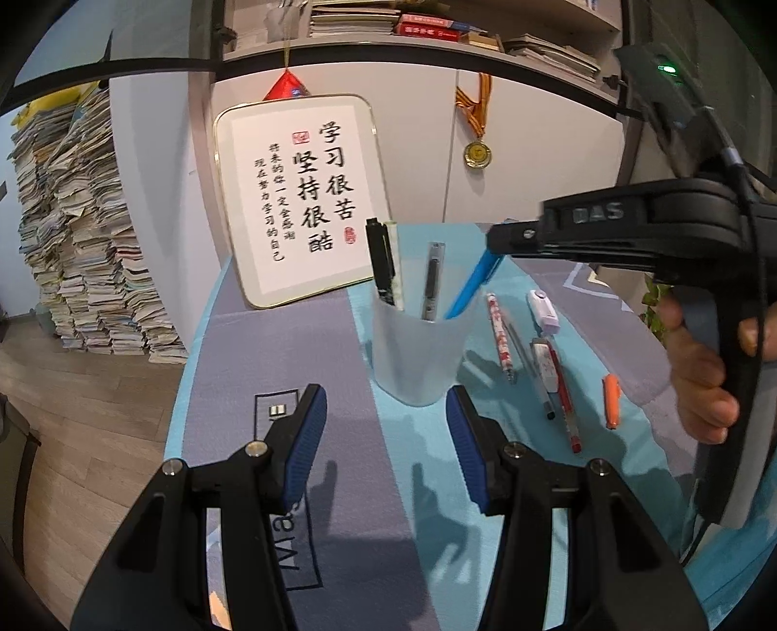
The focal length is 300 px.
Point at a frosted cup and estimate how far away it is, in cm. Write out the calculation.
Pixel: (416, 356)
Opposite edges: (372, 324), (465, 342)
Size in pixels = √((465 - 372)² + (342 - 324)²) = 95 px
Real size ≈ 6.5 cm
Distance from the camera = focal length × real size / size in pixels = 300 × 6.5 / 95 = 20.5 cm
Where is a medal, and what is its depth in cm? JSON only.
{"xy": [476, 110], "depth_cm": 50.7}
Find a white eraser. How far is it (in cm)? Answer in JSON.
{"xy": [543, 312], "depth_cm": 30.4}
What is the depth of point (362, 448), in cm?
20.4
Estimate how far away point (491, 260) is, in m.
0.187
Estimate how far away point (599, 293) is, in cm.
37.1
